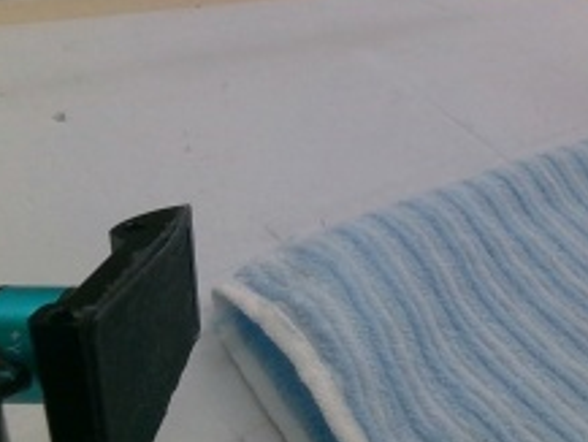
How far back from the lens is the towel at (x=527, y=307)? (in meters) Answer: Roughly 0.222 m from the viewpoint.
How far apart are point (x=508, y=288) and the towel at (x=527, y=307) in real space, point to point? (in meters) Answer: Best guess: 0.011 m.
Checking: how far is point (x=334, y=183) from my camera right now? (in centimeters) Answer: About 26.3 cm from the camera.
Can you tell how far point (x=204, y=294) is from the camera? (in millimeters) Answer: The depth is 204 mm.
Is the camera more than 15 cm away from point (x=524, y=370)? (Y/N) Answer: Y
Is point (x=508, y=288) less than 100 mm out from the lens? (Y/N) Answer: N
